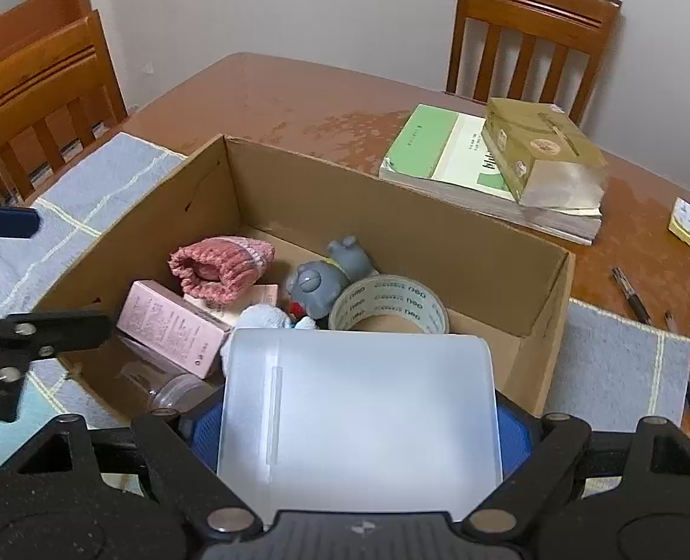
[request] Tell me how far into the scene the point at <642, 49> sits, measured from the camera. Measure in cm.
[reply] Depth: 77.0 cm.
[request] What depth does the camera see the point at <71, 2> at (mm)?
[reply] The camera is 1414 mm from the point at <71, 2>.
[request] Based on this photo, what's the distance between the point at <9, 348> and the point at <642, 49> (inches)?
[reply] My estimate is 46.9 in.
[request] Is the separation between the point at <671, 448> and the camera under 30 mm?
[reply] Nope
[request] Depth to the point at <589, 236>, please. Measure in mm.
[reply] Its depth is about 400 mm.
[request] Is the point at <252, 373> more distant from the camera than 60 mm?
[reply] Yep
